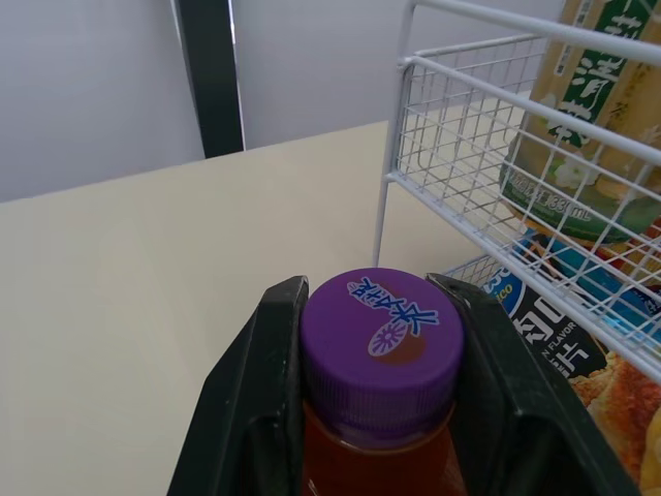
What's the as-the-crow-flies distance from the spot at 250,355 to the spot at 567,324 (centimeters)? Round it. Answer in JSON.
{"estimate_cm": 19}
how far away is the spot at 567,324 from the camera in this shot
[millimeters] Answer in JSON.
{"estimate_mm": 204}
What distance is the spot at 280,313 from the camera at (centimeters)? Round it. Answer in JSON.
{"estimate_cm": 7}
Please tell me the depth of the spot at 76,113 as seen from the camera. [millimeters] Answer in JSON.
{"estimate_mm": 538}
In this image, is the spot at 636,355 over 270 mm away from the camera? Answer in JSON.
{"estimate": false}
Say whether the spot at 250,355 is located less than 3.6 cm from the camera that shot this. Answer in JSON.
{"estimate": false}
